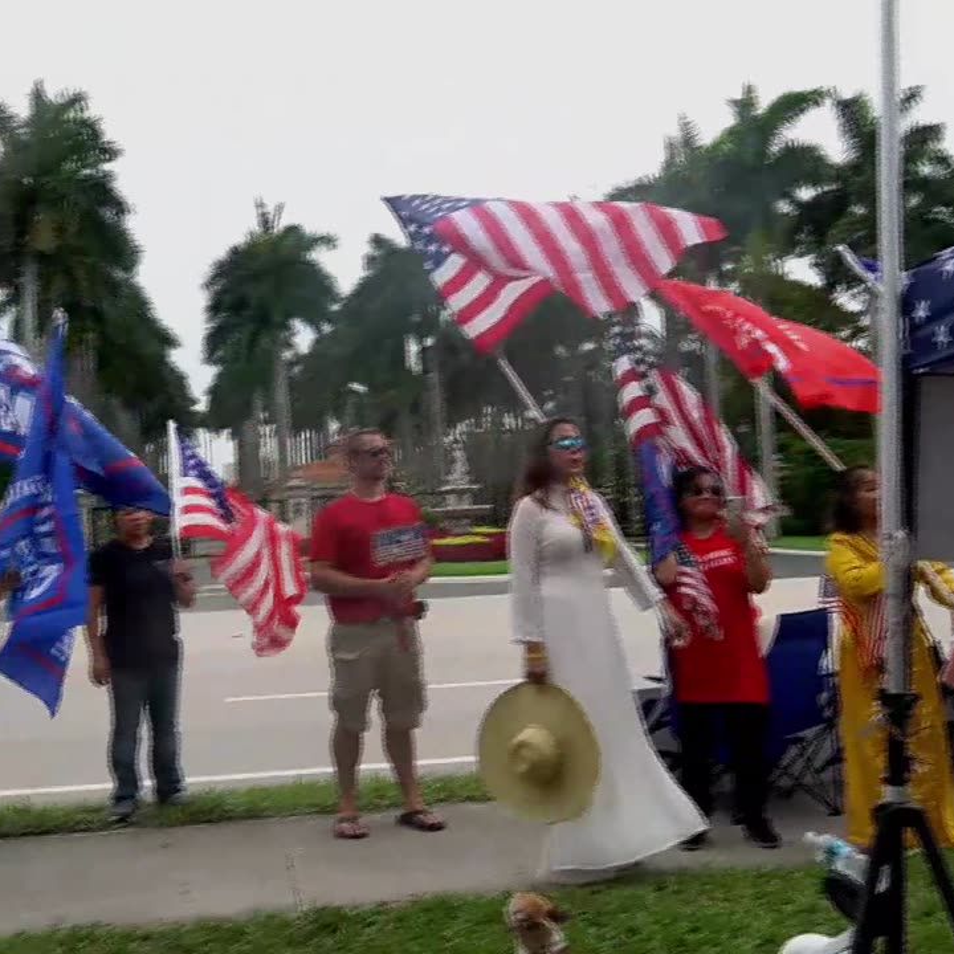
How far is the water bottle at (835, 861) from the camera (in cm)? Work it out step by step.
Opposite edges: (802, 840), (868, 867)
Real size ≈ 20.0 cm
Apparent size = √((868 − 802)² + (867 − 840)²) = 71 px
Focal length ≈ 1300 px
Distance = focal length × real size ÷ apparent size = 1300 × 20.0 ÷ 71 = 366.2 cm
